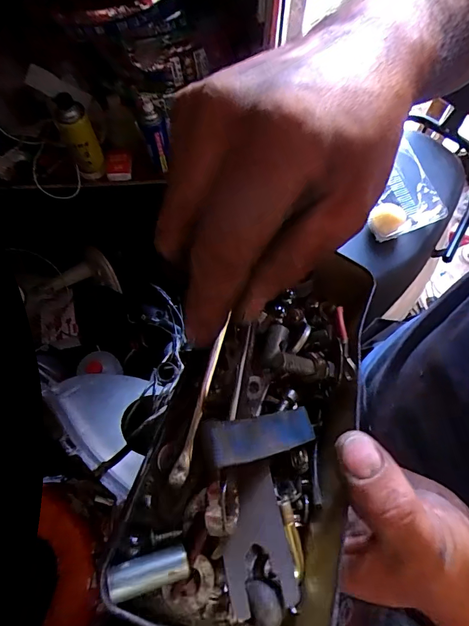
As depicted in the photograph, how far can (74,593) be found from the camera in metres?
0.747

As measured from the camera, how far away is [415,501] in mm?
149

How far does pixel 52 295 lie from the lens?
1319mm

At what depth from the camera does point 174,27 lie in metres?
0.776

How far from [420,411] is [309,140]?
0.273 metres

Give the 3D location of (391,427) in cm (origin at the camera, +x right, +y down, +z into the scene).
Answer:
(14.3, 10.4, 35.5)

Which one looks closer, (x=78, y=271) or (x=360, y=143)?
(x=360, y=143)

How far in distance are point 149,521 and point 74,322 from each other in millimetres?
1297

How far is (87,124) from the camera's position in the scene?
32.26 inches

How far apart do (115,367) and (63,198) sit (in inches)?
21.56

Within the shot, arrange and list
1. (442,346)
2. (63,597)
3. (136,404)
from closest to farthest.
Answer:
(442,346) < (136,404) < (63,597)

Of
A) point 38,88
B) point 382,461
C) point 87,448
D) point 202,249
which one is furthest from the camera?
point 38,88

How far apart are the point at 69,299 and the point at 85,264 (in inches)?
5.52

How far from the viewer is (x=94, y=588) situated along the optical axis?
74.6cm

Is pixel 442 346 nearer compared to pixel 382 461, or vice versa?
pixel 382 461

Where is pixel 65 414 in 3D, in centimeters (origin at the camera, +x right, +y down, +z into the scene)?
(-21.0, 12.7, 48.9)

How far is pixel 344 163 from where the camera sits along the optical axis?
0.137m

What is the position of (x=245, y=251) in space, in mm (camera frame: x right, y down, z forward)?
(4, -21, 133)

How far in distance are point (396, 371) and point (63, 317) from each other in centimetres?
120.1

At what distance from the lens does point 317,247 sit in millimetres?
157

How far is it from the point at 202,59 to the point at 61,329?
2.964 feet

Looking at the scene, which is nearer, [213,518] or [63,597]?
[213,518]

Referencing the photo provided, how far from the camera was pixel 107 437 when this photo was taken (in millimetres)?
472
